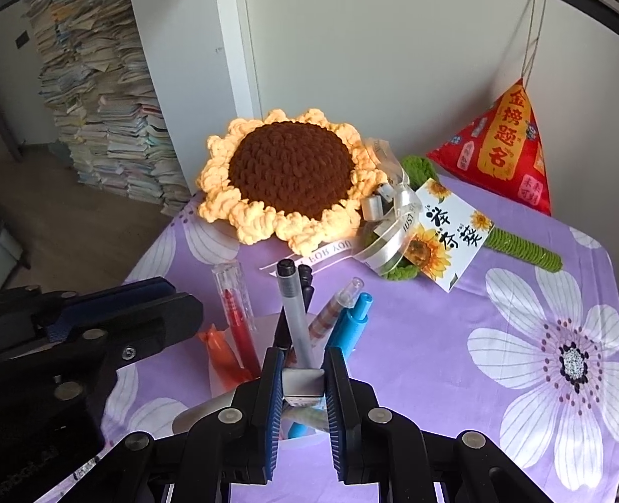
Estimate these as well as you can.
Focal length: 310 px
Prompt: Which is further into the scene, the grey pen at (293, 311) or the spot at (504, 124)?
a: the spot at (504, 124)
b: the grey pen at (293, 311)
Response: a

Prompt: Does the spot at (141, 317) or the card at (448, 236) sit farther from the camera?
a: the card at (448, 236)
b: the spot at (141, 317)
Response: a

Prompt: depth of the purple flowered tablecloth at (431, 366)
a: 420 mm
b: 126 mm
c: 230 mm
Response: c

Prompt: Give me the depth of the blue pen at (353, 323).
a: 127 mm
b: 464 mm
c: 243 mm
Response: a

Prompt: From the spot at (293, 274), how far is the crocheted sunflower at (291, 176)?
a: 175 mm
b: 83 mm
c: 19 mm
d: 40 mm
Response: a

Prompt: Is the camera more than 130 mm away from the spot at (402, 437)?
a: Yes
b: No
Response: b

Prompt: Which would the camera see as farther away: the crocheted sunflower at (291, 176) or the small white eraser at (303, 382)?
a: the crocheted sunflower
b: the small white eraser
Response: a

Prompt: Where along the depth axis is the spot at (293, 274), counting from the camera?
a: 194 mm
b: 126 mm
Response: b

